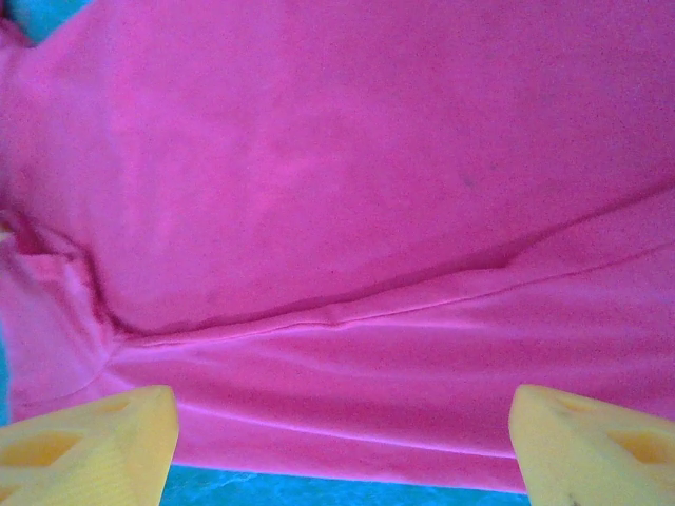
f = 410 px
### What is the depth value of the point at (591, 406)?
7.8 cm

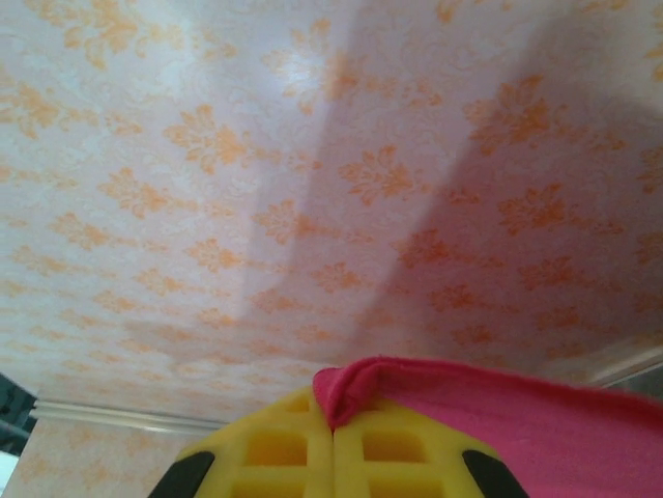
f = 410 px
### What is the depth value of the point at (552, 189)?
28.6 cm

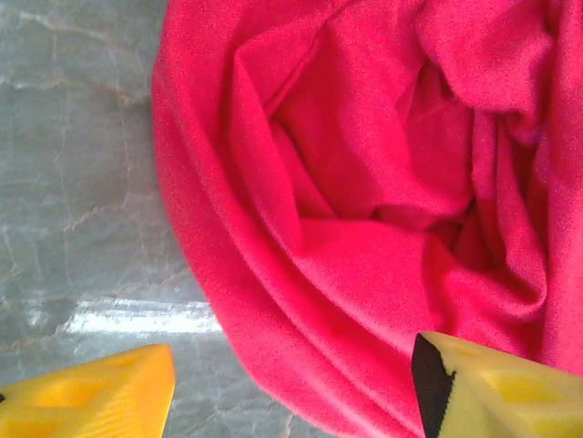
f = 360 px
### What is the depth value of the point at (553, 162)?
11.0 cm

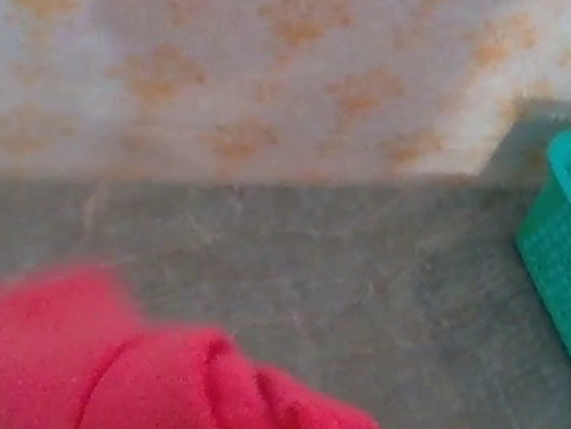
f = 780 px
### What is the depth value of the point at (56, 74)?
45.0 cm

